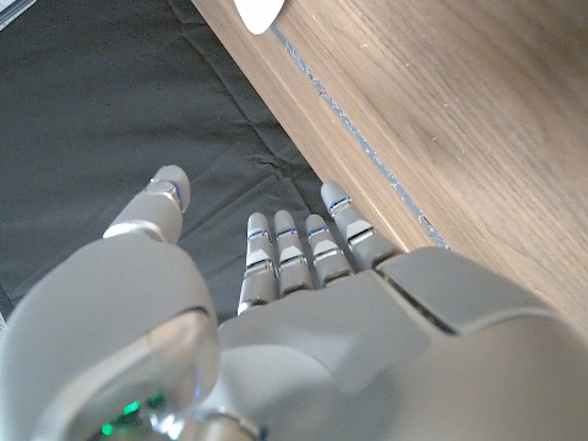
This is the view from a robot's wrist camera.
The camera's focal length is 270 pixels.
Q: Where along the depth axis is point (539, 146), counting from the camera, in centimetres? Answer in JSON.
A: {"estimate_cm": 15.1}
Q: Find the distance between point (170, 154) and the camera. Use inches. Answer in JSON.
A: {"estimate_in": 24.3}
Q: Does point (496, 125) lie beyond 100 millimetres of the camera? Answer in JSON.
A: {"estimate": true}
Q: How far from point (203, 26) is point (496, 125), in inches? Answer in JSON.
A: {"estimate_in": 26.9}
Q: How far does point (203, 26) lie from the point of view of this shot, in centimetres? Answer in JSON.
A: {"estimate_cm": 63.4}
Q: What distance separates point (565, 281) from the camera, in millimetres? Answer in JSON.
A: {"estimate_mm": 189}
